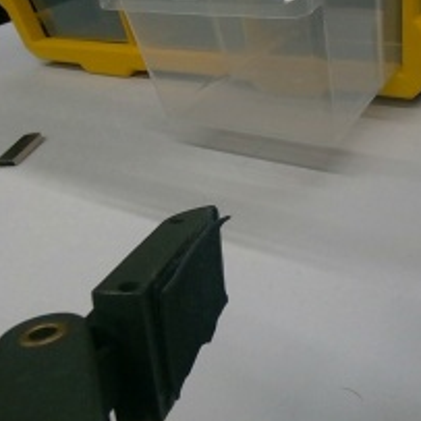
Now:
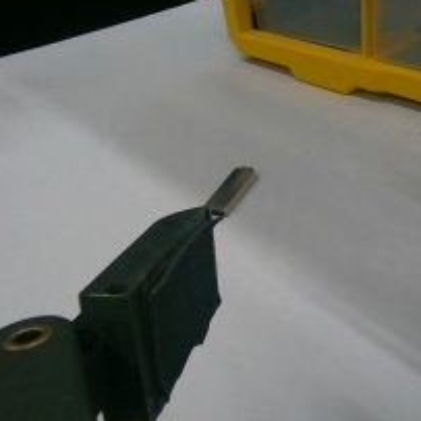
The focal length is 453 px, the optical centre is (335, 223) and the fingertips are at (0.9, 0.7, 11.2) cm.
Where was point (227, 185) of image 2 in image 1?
[16, 146]
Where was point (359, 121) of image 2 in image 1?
[135, 93]
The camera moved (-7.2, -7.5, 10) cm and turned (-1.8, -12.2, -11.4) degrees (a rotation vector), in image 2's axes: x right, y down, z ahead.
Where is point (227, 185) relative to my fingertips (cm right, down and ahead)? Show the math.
In image 1: (16, 146)
Lens distortion: small
Corrected for the turn = (16, 146) rotated by (1.8, 12.2, 11.4) degrees = (161, 94)
Shift in y = 94 − 185 = -91 px
Pixels from centre = 94 − 223 = -129 px
Depth = (focal length × move down − pixels from centre × move ahead) / shift = (453 × (-7.5) − (-129) × 10) / (-91) = (-3397.5 − (-1290)) / (-91) = -2107.5 / (-91) = 23.2 cm
Right of the camera = (x − centre x) × depth / focal length = (227 − 335) × 23.2 / 453 = -5.5 cm
Down from the camera = (y − centre y) × depth / focal length = (185 − 223) × 23.2 / 453 = -1.9 cm
From the fingertips = (right, down, depth) − fingertips = (-5.5, -1.9, 23.2) − (0.9, 0.7, 11.2) = (-6.4, -2.6, 12.0) cm
Is that point where the fingertips would close? no
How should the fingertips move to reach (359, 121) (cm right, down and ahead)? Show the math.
In image 1: (135, 93)
Lens distortion: small
Corrected for the turn = (135, 93) rotated by (1.8, 12.2, 11.4) degrees = (269, 60)
Shift in x = 269 − 359 = -90 px
Pixels from centre = 269 − 335 = -66 px
Depth = (focal length × move right − pixels from centre × move ahead) / shift = (453 × (-7.2) − (-66) × 10) / (-90) = (-3261.6 − (-660)) / (-90) = -2601.6 / (-90) = 28.9 cm
Right of the camera = (x − centre x) × depth / focal length = (359 − 335) × 28.9 / 453 = 1.5 cm
Down from the camera = (y − centre y) × depth / focal length = (121 − 223) × 28.9 / 453 = -6.5 cm
From the fingertips = (right, down, depth) − fingertips = (1.5, -6.5, 28.9) − (0.9, 0.7, 11.2) = (0.6, -7.2, 17.7) cm
Is that point where the fingertips would close? no
